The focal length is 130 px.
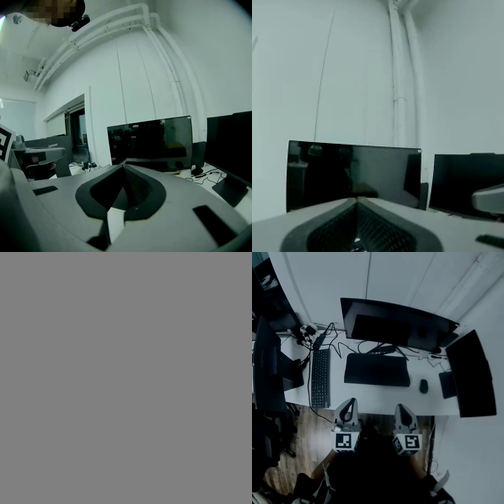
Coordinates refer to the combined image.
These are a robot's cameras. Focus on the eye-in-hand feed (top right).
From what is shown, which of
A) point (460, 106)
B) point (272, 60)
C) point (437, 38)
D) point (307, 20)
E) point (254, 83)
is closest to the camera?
point (254, 83)

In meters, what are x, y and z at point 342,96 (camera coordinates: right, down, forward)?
(-0.216, -0.185, 0.789)

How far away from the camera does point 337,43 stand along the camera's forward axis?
33.11 inches

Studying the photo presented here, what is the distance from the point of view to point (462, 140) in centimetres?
93.7

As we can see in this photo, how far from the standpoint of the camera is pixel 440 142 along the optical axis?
1094mm

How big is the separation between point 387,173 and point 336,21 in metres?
1.13

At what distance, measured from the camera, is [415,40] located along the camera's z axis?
119.0cm

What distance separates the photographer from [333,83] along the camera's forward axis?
2.554ft

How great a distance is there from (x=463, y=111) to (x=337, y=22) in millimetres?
1176

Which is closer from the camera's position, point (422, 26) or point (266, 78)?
point (266, 78)

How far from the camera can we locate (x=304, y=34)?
2.395 feet

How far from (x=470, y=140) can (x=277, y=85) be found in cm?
129.2

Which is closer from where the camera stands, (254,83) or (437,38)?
(254,83)

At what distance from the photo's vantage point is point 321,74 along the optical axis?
748 millimetres

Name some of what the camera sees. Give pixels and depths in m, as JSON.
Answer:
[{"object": "monitor", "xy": [354, 175], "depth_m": 0.510}]

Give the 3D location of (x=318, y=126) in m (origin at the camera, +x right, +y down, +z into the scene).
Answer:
(-0.327, 0.000, 0.686)

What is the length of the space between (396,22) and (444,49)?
0.52 m

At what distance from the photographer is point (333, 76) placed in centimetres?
78.3
